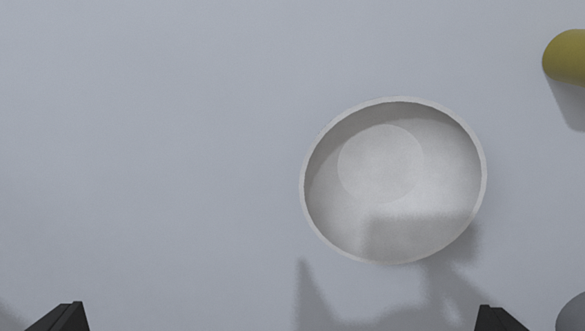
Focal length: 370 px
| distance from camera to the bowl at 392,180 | 26 cm |
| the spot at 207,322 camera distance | 32 cm |
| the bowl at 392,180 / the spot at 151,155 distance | 17 cm |
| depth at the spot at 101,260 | 30 cm |
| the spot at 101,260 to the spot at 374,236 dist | 22 cm |
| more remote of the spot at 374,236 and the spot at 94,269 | the spot at 94,269 |
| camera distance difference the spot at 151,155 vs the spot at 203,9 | 4 cm |
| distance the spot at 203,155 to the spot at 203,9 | 9 cm |
